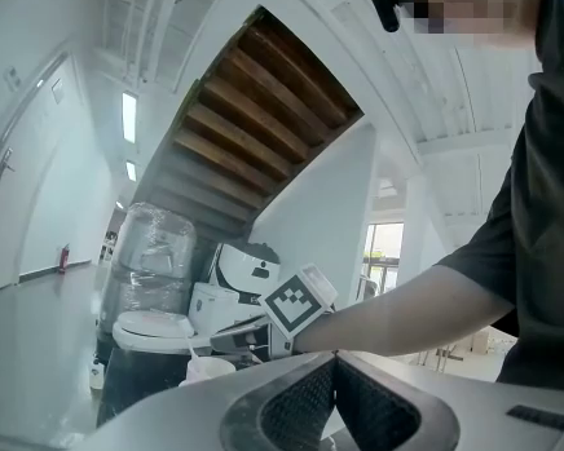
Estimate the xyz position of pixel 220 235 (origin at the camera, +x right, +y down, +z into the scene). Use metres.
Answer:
(-0.774, 0.121, 2.498)

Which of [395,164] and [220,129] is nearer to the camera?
[220,129]

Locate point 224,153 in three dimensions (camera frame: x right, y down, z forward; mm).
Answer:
(-582, -717, 1952)

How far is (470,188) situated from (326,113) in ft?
7.24

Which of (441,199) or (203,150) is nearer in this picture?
(203,150)

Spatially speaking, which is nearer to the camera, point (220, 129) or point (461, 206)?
point (220, 129)

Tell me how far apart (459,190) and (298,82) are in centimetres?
253.3

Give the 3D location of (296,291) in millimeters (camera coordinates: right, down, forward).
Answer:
(16, 79, 227)

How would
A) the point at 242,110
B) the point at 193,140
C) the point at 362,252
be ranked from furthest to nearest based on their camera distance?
the point at 193,140, the point at 242,110, the point at 362,252

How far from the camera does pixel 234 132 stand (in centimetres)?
178.9

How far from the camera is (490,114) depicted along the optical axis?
1.03 m

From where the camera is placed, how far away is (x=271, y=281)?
5.403 feet

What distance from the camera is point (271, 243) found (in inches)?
83.44

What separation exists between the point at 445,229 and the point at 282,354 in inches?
158.19

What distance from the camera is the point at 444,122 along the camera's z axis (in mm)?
1401

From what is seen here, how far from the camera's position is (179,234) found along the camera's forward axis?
1.37 metres

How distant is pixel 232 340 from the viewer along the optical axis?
0.824 feet

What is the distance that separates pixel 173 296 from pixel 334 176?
164.4 cm

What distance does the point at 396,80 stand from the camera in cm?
131.7

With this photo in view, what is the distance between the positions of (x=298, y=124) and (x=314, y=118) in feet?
0.55

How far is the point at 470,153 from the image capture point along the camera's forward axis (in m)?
1.37

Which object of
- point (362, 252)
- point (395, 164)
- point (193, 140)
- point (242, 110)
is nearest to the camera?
point (362, 252)

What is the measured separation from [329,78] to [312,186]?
1016 mm
